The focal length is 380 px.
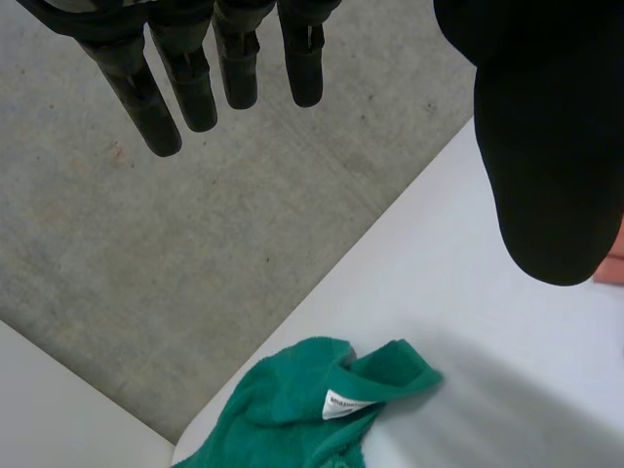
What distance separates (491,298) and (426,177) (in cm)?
39.7

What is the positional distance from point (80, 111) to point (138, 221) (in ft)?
0.64

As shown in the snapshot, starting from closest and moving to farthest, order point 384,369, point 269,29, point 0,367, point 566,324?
point 566,324 → point 384,369 → point 0,367 → point 269,29

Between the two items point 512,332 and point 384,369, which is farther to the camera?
point 384,369

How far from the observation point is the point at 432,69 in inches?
28.34

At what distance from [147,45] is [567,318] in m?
0.68

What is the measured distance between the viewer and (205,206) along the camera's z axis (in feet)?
2.17

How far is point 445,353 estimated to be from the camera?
31.8cm

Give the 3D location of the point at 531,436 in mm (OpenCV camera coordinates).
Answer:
(126, 115, 218)

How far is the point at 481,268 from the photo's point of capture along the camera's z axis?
0.36m

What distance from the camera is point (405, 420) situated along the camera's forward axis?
0.970ft

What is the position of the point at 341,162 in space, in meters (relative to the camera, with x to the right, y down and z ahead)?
(0.053, -0.138, 0.703)

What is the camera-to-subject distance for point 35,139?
599 millimetres

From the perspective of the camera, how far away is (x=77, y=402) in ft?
1.94

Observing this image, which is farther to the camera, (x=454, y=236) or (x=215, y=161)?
(x=215, y=161)

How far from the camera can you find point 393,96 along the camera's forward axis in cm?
71.0

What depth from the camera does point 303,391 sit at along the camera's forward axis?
1.166ft

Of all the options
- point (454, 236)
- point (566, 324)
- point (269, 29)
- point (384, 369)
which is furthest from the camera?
point (269, 29)

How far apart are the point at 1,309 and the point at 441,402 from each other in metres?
0.69

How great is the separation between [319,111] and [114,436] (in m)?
0.63

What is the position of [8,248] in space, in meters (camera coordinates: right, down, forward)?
(-0.488, 0.017, 0.607)

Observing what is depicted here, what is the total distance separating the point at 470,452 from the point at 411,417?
0.06 metres

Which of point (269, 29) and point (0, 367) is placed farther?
point (269, 29)
